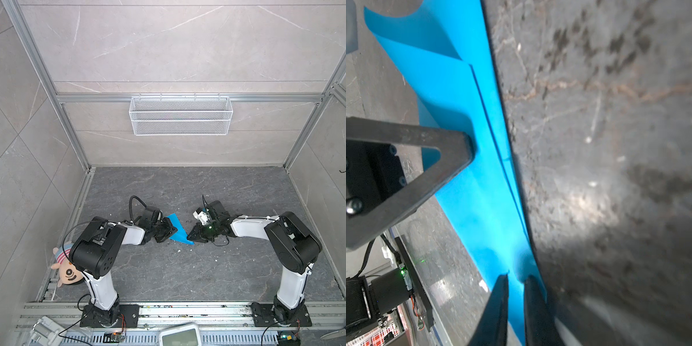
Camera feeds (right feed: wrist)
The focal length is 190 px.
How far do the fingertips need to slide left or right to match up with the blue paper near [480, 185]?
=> Should be 2.0 cm left.
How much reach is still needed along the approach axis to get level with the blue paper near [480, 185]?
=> 3.6 cm in the pointing direction.
